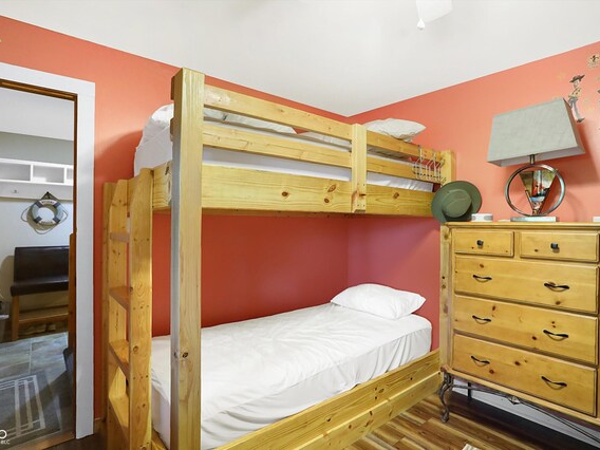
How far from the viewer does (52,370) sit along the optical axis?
2941mm

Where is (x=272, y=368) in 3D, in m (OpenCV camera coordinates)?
(-0.14, 0.71, 1.67)

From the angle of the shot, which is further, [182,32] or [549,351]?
[182,32]

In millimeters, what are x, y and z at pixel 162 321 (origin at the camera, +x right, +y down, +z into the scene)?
(-927, 652, 2303)

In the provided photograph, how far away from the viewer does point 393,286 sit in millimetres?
2932

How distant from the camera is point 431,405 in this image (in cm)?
225

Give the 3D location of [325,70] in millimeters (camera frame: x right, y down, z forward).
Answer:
(187, -1101, 2371)

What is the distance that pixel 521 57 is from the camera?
2091 millimetres

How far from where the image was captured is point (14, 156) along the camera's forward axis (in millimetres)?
4001

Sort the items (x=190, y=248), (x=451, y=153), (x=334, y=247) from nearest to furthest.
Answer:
1. (x=190, y=248)
2. (x=451, y=153)
3. (x=334, y=247)

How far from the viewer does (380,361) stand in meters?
2.06

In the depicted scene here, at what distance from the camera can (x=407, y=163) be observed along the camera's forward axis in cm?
223

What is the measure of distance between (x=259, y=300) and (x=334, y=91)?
1835 millimetres

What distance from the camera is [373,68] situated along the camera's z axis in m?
2.31

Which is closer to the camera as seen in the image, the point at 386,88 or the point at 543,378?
the point at 543,378

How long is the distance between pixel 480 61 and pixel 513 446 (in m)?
2.35

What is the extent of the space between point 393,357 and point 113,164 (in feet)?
7.10

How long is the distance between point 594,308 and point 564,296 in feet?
0.40

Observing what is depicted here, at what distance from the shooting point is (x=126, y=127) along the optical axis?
2.17 m

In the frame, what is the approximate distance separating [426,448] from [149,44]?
2.86m

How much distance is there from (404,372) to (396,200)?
44.5 inches

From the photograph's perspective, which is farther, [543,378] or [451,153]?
[451,153]

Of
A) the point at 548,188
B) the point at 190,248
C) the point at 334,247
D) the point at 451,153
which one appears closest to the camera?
the point at 190,248
